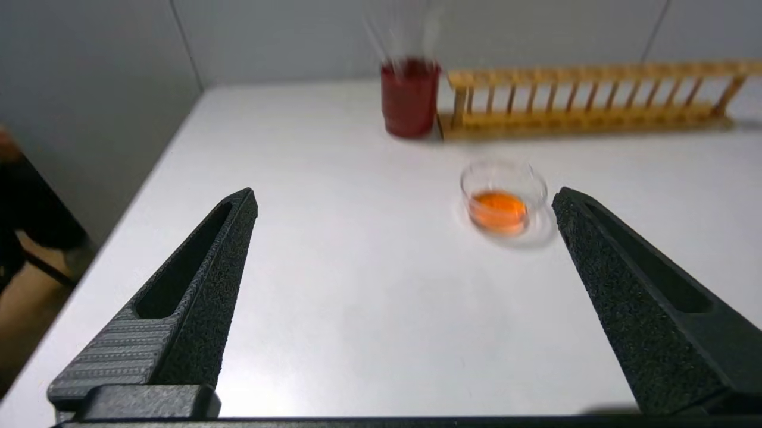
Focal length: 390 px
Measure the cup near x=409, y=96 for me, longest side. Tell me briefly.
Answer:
Estimated 112 mm.
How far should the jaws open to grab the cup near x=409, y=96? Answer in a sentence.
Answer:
My estimate is 72 mm.
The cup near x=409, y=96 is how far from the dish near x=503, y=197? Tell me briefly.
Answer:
Roughly 178 mm in a straight line.
